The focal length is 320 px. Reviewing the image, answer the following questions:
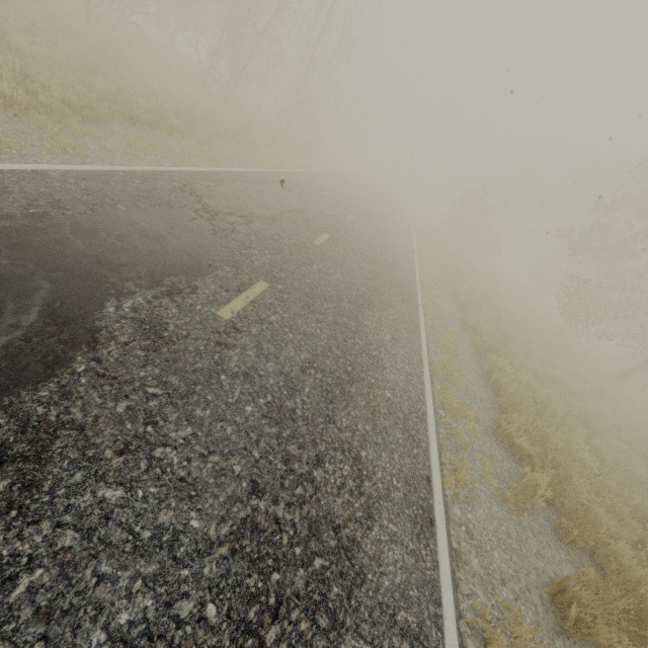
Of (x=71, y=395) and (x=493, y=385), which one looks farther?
(x=493, y=385)

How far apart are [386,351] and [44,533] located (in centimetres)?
527

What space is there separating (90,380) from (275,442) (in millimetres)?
1752

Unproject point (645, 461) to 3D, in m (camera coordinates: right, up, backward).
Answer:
(10.72, -4.58, -10.80)

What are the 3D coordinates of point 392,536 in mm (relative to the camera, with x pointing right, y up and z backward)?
(696, -2161, -3301)

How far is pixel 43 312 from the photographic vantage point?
3.00 m

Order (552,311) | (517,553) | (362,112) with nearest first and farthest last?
(517,553) → (552,311) → (362,112)

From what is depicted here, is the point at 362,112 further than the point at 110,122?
Yes

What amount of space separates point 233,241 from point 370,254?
5.87 meters

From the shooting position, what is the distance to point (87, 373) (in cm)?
279

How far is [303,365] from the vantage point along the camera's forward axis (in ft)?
14.8

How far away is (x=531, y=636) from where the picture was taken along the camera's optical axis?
3.37 metres

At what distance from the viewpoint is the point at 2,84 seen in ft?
19.9

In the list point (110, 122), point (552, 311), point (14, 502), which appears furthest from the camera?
point (552, 311)

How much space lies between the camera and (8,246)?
11.1 feet

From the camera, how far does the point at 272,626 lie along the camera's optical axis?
2.21 meters

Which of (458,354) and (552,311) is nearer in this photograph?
(458,354)

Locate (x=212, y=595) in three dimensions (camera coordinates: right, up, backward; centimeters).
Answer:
(-74, -180, -214)

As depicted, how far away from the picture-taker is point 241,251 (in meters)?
6.04

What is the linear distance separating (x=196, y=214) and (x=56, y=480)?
17.3 ft

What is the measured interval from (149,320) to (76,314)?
2.12ft

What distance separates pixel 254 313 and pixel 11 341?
2.63m

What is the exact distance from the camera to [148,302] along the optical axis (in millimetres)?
3797
